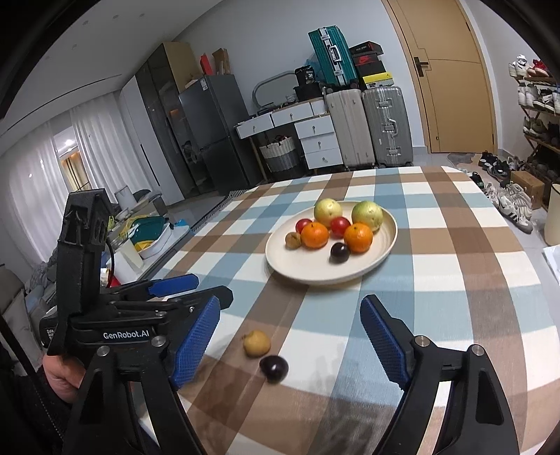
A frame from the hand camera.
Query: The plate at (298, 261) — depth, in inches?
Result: The plate at (298, 261) lies at roughly 12.3 in from the camera.
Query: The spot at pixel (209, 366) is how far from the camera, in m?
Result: The spot at pixel (209, 366) lies at roughly 0.202 m from the camera.
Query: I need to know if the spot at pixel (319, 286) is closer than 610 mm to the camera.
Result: yes
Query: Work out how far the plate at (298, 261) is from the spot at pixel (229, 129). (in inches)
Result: In the real scene, the plate at (298, 261) and the spot at pixel (229, 129) are separated by 89.1 in, point to point.
